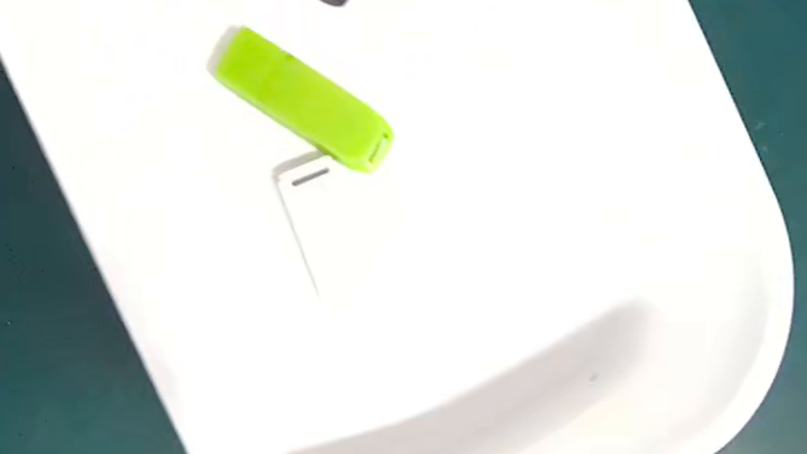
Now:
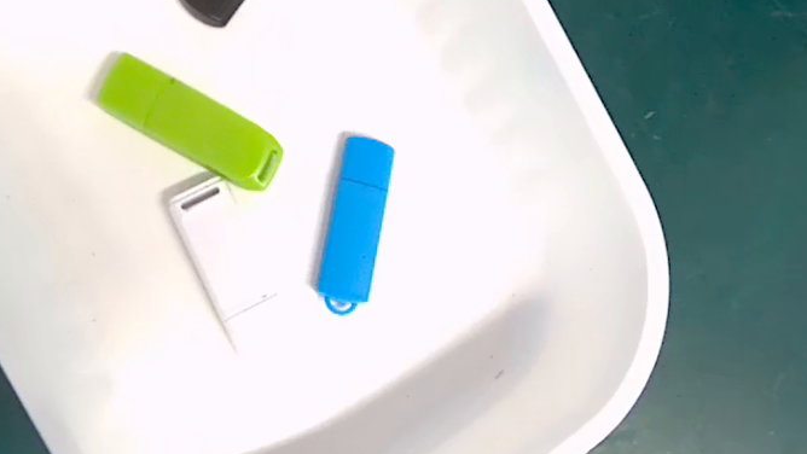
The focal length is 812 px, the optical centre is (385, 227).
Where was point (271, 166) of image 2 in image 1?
[380, 148]
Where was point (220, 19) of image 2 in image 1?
out of view
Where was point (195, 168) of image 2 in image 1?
[306, 146]
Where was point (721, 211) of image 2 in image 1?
out of view
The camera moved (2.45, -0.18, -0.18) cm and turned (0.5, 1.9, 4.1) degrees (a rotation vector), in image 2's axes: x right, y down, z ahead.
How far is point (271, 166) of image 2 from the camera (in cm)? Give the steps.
Match in image 1: (380, 148)
Lens distortion: small
With the camera's turn undone = (380, 148) rotated by (-0.5, -1.9, -4.1) degrees = (348, 157)
Shift in x = 348 - 271 = 77 px
Pixels from centre = 348 - 385 = -37 px
Depth = (focal length · move right - pixels from centre · move ahead) / shift = (812 · 2.45 - (-37) · (-0.18)) / 77 = (1989.4 - 6.66) / 77 = 1982.74 / 77 = 25.7 cm
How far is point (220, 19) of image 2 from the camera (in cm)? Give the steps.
Match in image 1: out of view, so can't triangulate
Depth ≈ 25.5 cm
